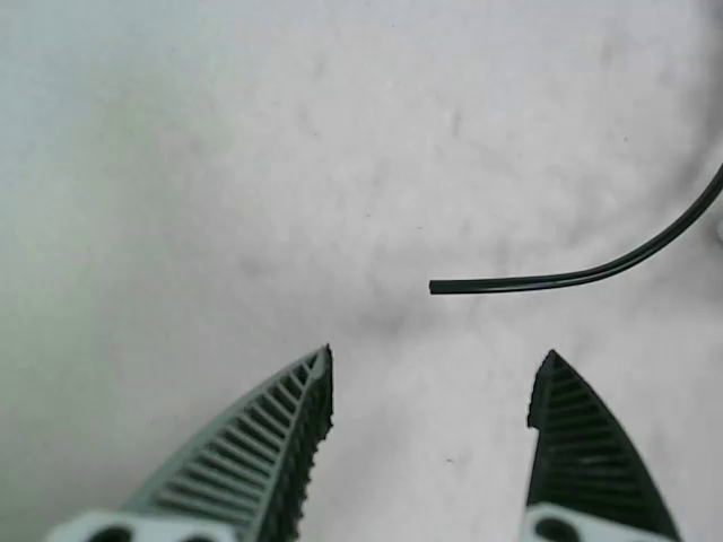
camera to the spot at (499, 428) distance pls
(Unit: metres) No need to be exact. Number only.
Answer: 0.15
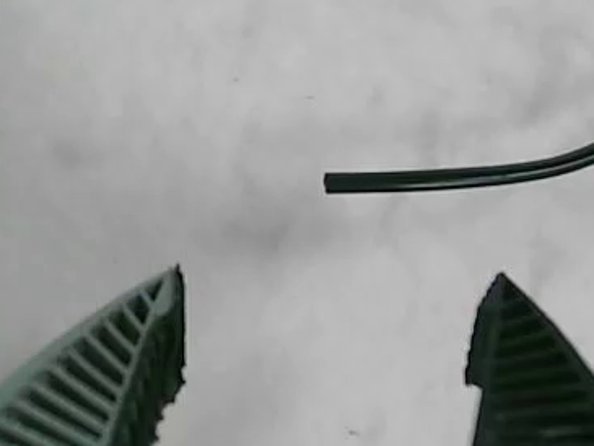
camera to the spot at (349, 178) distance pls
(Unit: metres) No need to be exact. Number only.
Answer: 0.16
